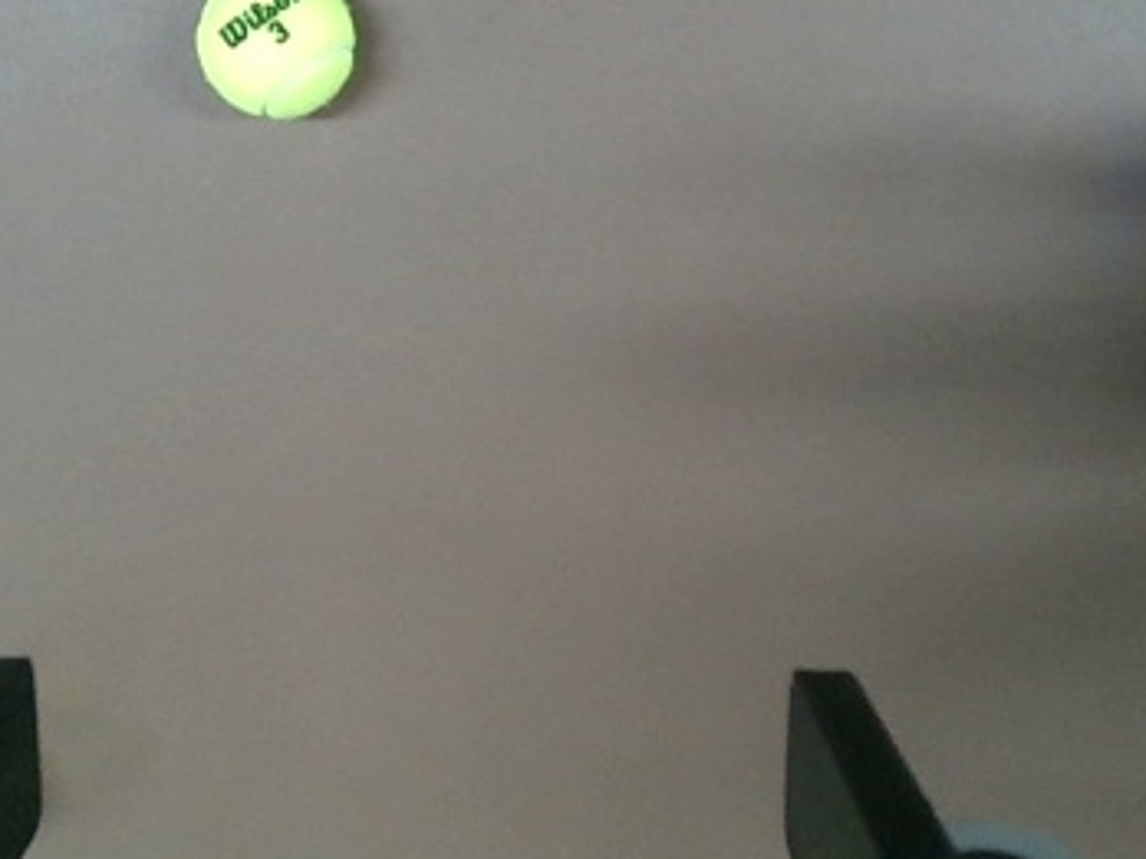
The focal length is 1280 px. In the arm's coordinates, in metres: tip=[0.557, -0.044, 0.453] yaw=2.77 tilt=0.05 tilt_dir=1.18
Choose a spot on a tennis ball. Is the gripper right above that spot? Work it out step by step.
Tennis ball: pixel (274, 27)
Going straight down, the gripper lands at: (474, 253)
Error right in the image ≈ -0.082 m
Error up in the image ≈ 0.108 m
Image right, in the arm's axes = (cos(yaw), sin(yaw)) = (cos(2.77), sin(2.77)) = (-0.932, 0.363)
Image up, in the arm's axes = (-sin(yaw), cos(yaw)) = (-0.363, -0.932)
Move = error right × image right + error up × image up = -0.082 × (-0.932, 0.363) + 0.108 × (-0.363, -0.932) = (0.037, -0.130) m
New position = tip + move = (0.557, -0.044) + (0.037, -0.130) = (0.594, -0.174) m
Distance to move = √(0.037² + (-0.130)²) = 0.135 m
Lined up (within 0.02 m)? 0.135 ≥ 0.02, so no
